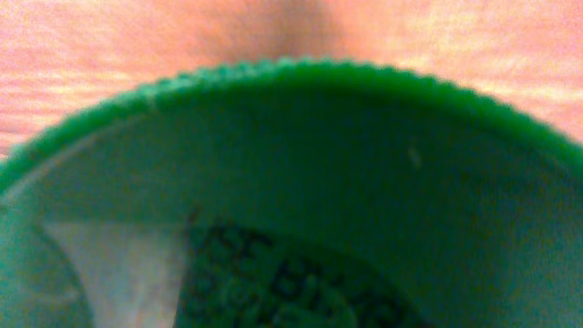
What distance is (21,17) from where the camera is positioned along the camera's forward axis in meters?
0.208

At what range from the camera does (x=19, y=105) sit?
207 mm

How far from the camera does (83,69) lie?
211 millimetres

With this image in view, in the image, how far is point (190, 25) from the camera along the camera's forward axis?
0.218m

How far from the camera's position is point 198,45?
218 mm

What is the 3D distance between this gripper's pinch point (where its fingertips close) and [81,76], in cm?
21.4

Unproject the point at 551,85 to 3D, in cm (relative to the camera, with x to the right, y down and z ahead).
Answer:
(20.4, -6.3, 23.1)

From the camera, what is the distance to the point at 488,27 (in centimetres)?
22.7

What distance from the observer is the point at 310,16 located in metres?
0.225

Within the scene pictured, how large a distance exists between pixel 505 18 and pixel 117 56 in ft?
0.970

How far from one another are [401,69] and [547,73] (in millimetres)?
117

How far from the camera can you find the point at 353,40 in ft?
0.743

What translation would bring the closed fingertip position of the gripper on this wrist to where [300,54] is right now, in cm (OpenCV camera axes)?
(0.6, -11.7, 12.8)

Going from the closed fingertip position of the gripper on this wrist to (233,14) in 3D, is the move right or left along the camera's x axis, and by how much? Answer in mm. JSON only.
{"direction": "left", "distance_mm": 44}

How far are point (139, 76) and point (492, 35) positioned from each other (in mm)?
269

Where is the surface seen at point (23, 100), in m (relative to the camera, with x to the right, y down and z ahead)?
(-0.191, -0.045, 0.207)

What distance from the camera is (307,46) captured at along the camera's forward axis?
0.224 m

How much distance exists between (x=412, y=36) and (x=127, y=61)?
0.214 meters

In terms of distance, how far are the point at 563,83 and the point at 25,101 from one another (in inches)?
15.90

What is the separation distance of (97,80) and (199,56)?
0.075 meters

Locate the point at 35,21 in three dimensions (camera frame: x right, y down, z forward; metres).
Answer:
(-0.184, -0.102, 0.209)
